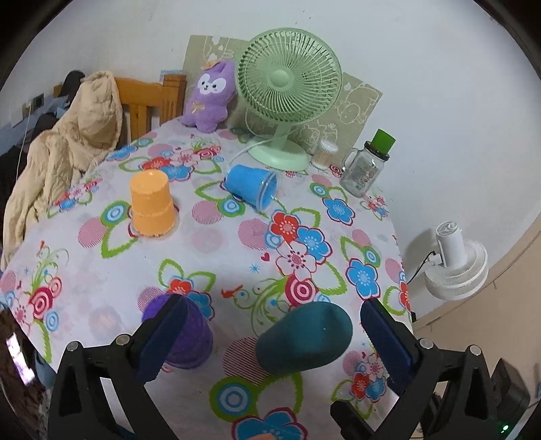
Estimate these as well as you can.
Is the blue cup near (x=256, y=185)'s width bigger than 14 centimeters? no
What's the depth to the blue cup near (x=256, y=185)? Round it. Answer in a sentence. I'd say 33 centimeters.
How far does the orange cup near (x=153, y=210) lie from the point of view of this shot? Round it. Tell me briefly. About 24 centimeters from the camera.
Depth reading at the purple plush? Round it. Answer in a sentence. It's roughly 47 centimeters from the lens.
Tell me the distance from the viewpoint to the purple cup near (x=192, y=347). Round it. Answer in a sentence. The purple cup near (x=192, y=347) sits about 14 centimeters away.
